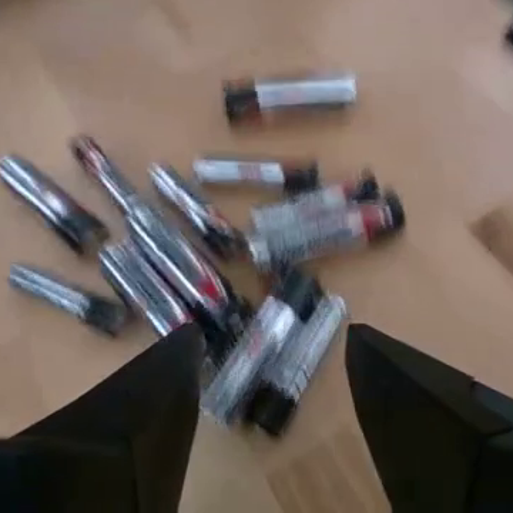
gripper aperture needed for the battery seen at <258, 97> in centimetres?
1.3 centimeters
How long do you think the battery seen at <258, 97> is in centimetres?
5.0 centimeters
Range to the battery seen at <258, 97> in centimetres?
17.6 centimeters
